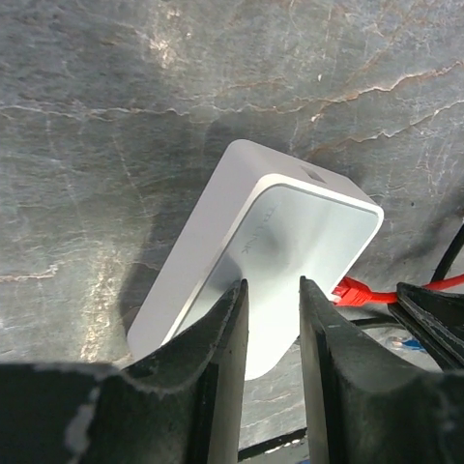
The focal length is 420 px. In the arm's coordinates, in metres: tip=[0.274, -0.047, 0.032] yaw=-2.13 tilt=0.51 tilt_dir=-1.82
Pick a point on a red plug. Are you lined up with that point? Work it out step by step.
Red plug: at (352, 290)
Where the gripper would land: (266, 276)
Gap right in the image ≈ 0.053 m
Gap up in the image ≈ -0.047 m
Image right, in the arm's axes = (cos(yaw), sin(yaw)) = (cos(-2.13), sin(-2.13)) = (-0.531, -0.848)
Image up, in the arm's axes = (-sin(yaw), cos(yaw)) = (0.848, -0.531)
Move = gap right × image right + gap up × image up = 0.053 × (-0.531, -0.848) + (-0.047) × (0.848, -0.531) = (-0.068, -0.020) m
New position = tip + move = (0.274, -0.047) + (-0.068, -0.020) = (0.206, -0.067) m
Distance to move = √((-0.068)² + (-0.020)²) = 0.071 m
Lined up (within 0.02 m)? 0.071 ≥ 0.02, so no
